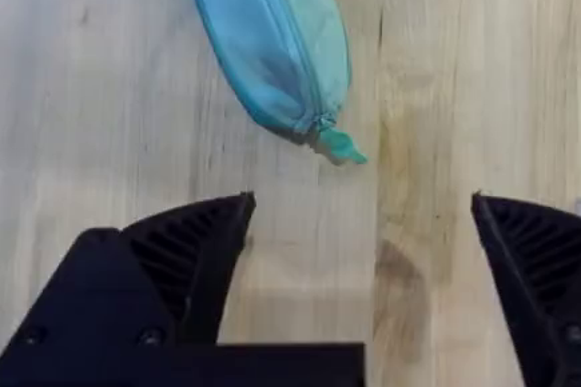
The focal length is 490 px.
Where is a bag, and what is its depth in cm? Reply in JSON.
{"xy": [270, 15], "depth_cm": 28.1}
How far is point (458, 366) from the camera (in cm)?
37.4
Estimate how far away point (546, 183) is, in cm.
41.2
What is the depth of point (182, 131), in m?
0.339
